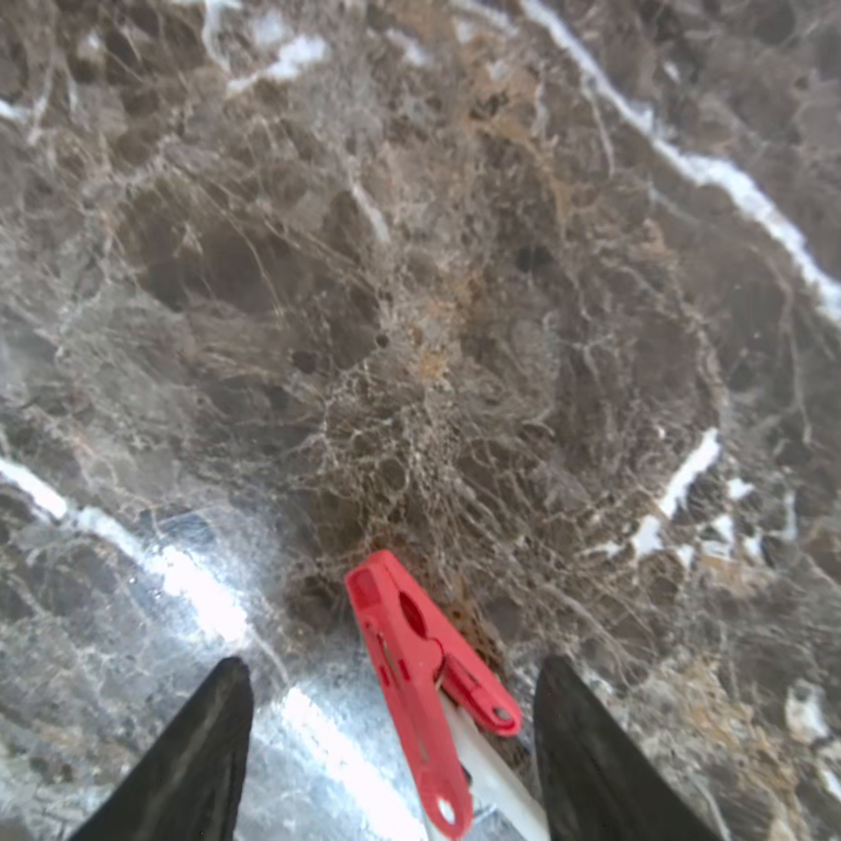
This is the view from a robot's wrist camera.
How far in the gripper's pointing direction does the red clothespin at pixel (425, 678) lie beyond the fingertips? I need it in cm. 0.8
Side offset from my fingertips to the red clothespin at pixel (425, 678)? I need it in cm. Positive means left. -0.8
